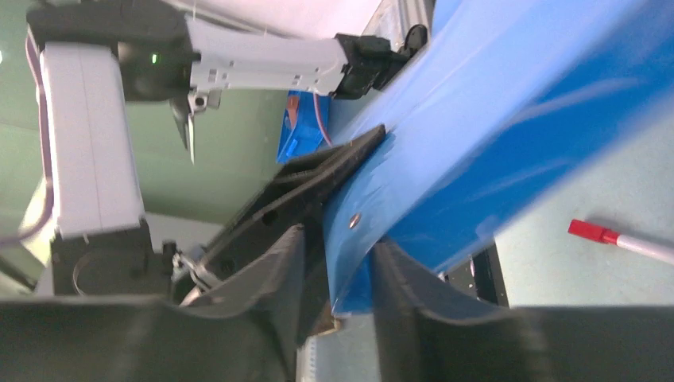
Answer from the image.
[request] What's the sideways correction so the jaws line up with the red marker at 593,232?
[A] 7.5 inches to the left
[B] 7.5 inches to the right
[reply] [B] 7.5 inches to the right
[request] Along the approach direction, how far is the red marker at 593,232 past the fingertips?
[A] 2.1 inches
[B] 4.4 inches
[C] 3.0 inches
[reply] [A] 2.1 inches
